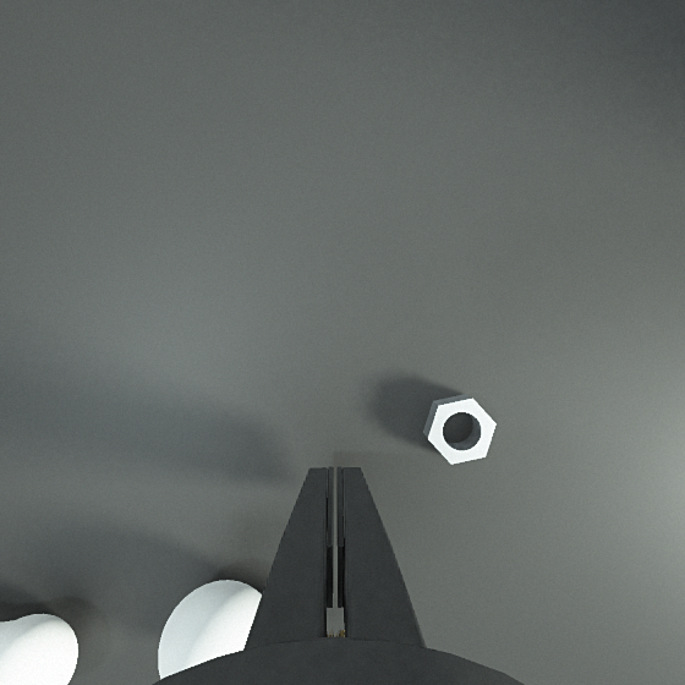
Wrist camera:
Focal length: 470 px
- What translation, sideways and vertical only, points the jaws at the spot at (459, 233)? Answer in centimeters.
- Right: 4 cm and up: 7 cm
- What translation, sideways and vertical only, points the jaws at the nut located at (477, 433)? Answer in centimeters.
- Right: 4 cm and up: 1 cm
- What translation, sideways and vertical only, points the jaws at the bulb located at (208, 625)? Answer in centimeters.
- Left: 3 cm and down: 2 cm
